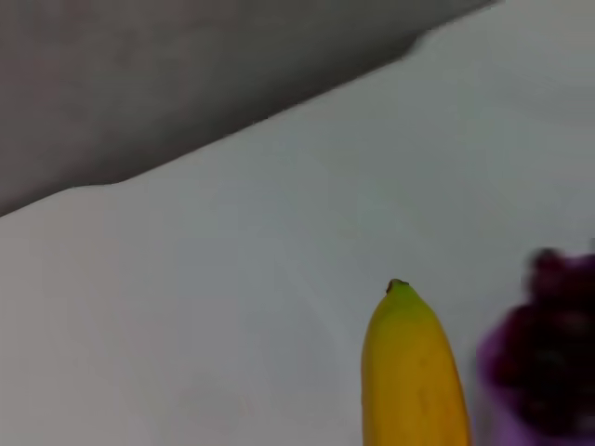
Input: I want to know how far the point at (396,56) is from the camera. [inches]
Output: 23.6 inches
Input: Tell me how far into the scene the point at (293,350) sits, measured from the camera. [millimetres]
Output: 391 millimetres
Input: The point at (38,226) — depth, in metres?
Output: 0.474 metres
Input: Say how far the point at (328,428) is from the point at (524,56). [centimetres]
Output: 40.5 centimetres
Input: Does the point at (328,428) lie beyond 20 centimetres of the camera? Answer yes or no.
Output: yes
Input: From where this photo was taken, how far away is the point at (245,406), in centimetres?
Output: 37.1 centimetres
